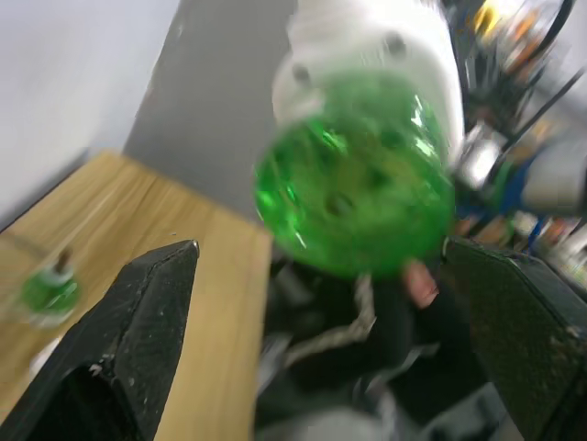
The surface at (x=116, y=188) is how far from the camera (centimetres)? 46.5cm.
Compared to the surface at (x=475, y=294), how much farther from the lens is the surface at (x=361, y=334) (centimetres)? 75.0cm.
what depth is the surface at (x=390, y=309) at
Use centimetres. 84.2cm.
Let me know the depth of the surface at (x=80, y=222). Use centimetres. 39.0cm.
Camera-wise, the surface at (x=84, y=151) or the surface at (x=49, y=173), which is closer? The surface at (x=49, y=173).
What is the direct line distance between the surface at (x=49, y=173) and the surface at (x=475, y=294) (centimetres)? 46.0cm.
